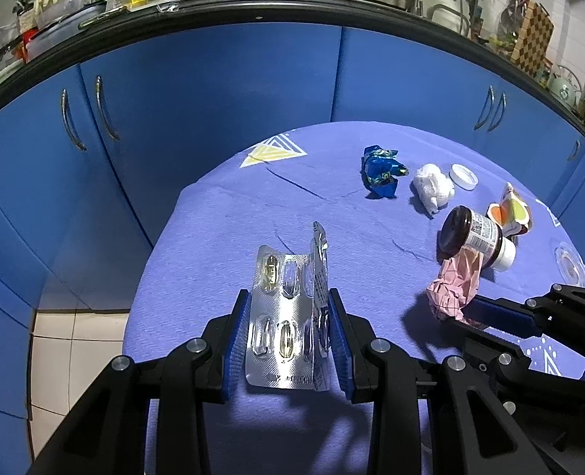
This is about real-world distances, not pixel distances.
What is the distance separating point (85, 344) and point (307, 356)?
3.131 feet

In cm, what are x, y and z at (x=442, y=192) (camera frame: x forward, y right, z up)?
(21.2, 14.3, 4.3)

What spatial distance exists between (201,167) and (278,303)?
0.345 metres

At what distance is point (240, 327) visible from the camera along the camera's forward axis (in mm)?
95

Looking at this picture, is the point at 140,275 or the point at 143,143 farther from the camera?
the point at 140,275

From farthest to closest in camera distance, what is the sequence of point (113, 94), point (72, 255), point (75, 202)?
point (72, 255)
point (75, 202)
point (113, 94)

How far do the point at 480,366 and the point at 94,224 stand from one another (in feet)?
2.015

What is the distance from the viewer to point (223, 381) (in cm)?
6.6

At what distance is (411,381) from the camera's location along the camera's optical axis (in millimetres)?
60

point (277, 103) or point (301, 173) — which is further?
point (277, 103)

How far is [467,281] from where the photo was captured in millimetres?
129

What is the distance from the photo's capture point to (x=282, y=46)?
273 millimetres

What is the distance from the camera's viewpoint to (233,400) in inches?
4.75

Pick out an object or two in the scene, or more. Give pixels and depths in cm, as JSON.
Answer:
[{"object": "purple tablecloth", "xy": [214, 270], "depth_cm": 17.5}, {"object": "silver pill sheet", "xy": [287, 303], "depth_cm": 12.3}]

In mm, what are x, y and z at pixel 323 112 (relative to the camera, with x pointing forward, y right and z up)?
(367, 49, 195)

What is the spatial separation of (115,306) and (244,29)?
33.91 inches

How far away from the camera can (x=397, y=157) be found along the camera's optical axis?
288 millimetres

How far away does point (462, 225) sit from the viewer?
167mm
